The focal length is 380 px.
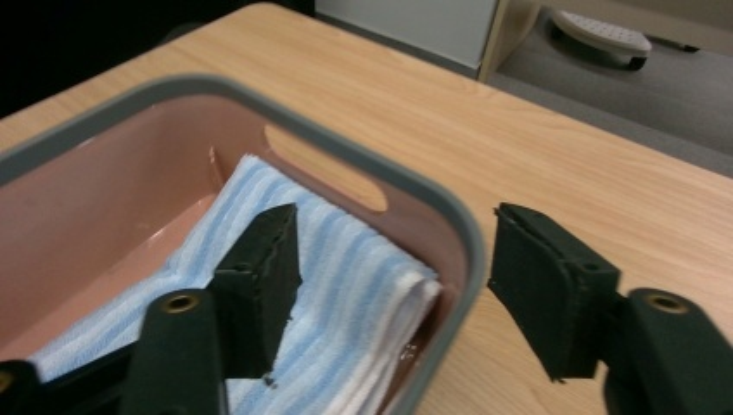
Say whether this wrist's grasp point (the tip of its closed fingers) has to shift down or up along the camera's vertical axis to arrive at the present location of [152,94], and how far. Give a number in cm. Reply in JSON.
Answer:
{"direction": "up", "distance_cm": 6.5}

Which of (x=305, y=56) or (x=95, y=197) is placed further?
(x=305, y=56)

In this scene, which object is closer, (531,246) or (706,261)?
(531,246)

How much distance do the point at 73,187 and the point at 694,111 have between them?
1.733 metres

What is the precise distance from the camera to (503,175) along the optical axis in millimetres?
282

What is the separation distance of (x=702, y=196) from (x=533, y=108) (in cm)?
14.1

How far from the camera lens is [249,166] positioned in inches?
7.78

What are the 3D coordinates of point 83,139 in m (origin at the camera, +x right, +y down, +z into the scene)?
(-0.135, -0.032, 0.178)

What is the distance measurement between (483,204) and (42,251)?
257 mm

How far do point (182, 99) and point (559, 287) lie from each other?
8.05 inches

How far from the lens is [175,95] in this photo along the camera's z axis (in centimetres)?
20.2

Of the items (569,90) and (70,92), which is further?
(569,90)

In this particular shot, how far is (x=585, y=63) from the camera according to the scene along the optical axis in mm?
1479

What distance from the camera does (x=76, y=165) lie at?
18.1 centimetres

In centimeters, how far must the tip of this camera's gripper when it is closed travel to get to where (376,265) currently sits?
4.5

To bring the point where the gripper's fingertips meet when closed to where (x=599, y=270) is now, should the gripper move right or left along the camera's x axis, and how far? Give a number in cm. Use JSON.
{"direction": "right", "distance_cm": 3.3}

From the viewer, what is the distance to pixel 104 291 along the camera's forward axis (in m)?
0.212

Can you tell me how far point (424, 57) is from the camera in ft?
4.559

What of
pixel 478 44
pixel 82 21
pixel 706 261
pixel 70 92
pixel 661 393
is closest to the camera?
pixel 661 393

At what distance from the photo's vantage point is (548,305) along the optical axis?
0.248ft

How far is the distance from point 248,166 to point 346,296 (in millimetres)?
88

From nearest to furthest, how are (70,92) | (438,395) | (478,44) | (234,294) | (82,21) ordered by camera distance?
1. (234,294)
2. (438,395)
3. (70,92)
4. (82,21)
5. (478,44)

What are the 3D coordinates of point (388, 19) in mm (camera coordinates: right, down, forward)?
(82, -685, 1371)

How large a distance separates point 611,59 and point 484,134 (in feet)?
5.177

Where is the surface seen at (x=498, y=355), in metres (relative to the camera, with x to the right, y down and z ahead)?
(0.070, 0.079, 0.198)

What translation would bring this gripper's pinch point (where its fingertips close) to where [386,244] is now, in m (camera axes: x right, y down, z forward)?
(0.000, 0.009, 0.047)

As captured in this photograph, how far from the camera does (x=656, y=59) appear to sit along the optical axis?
4.955 ft
